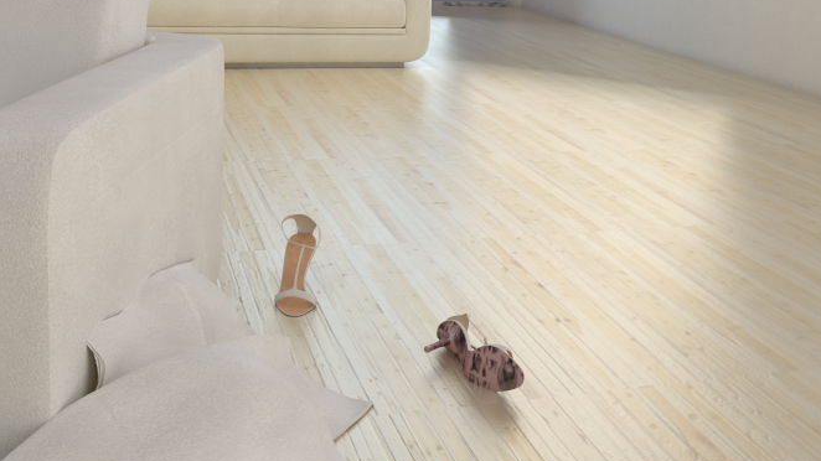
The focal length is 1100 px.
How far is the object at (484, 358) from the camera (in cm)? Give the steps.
Endpoints: (438, 327), (521, 385)
Actual size ~ 18.7 cm
Size in pixels = sqrt((521 - 438)**2 + (385 - 327)**2) = 101 px
Depth = focal length * actual size / size in pixels = 1100 * 18.7 / 101 = 203.7 cm
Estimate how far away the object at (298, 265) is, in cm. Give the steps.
Endpoints: (300, 214), (294, 316)
Actual size ~ 22.1 cm
Size in pixels = sqrt((300 - 294)**2 + (316 - 214)**2) = 102 px
Depth = focal length * actual size / size in pixels = 1100 * 22.1 / 102 = 238.3 cm
